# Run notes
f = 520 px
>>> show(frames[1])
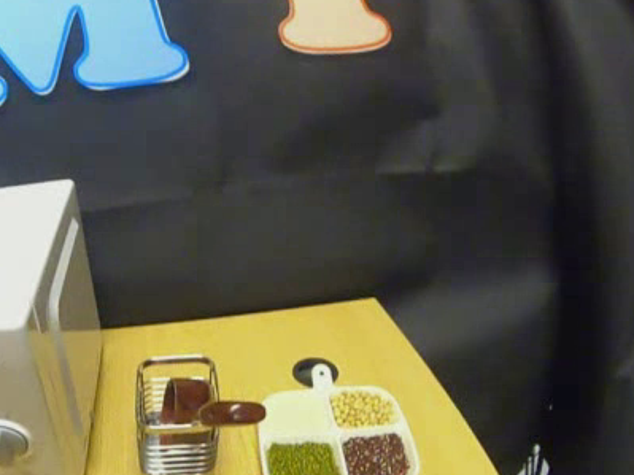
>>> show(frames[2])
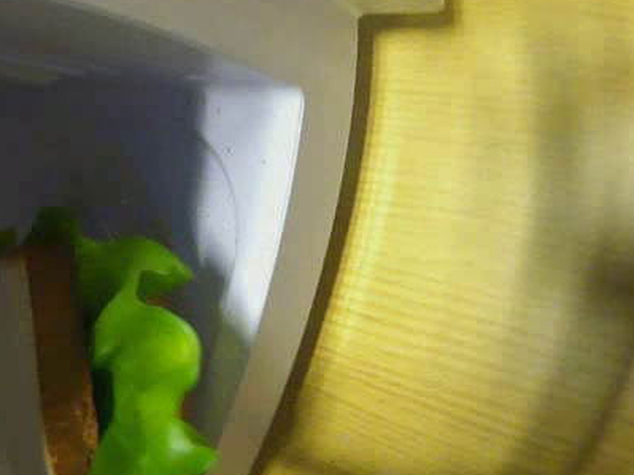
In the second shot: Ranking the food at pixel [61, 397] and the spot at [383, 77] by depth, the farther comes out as the spot at [383, 77].
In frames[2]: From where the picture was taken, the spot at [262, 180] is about 14.5 cm away.
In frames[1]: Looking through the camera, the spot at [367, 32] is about 63.6 cm away.
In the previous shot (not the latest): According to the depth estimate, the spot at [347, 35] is 62.6 cm from the camera.
